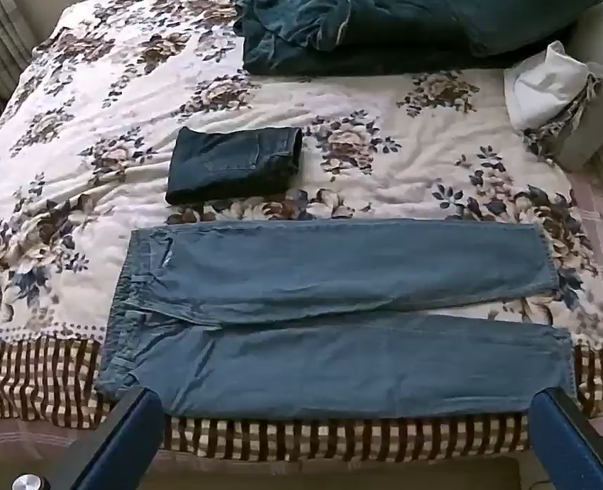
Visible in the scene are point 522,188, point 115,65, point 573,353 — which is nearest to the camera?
point 573,353

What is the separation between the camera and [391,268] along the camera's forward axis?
0.804m

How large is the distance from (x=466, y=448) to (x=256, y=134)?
31.07 inches

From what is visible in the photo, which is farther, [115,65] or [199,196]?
[115,65]

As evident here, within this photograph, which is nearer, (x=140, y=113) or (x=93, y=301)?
(x=93, y=301)

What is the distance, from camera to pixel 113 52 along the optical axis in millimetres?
1324

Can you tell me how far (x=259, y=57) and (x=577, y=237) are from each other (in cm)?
93.3

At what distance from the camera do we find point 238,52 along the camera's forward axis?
121.9 cm

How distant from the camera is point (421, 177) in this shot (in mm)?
918

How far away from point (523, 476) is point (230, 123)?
1.200 meters

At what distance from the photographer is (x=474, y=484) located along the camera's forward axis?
0.978 meters

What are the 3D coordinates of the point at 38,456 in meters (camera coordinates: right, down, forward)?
(-0.583, 0.443, 0.742)

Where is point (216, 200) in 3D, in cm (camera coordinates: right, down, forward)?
(-18.5, -9.7, 93.9)

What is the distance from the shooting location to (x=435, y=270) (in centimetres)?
79.1

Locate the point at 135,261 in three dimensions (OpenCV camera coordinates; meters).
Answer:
(-0.352, 0.032, 0.880)

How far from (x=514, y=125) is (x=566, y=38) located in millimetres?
398

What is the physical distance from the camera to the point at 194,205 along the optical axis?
3.082ft

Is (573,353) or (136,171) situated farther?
(136,171)

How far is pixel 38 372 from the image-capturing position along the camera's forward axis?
0.763m

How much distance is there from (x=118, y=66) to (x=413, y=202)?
105.7cm

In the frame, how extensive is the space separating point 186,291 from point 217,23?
0.972 metres

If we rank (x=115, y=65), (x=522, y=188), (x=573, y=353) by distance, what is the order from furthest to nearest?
(x=115, y=65) → (x=522, y=188) → (x=573, y=353)

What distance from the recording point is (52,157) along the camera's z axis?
42.88 inches
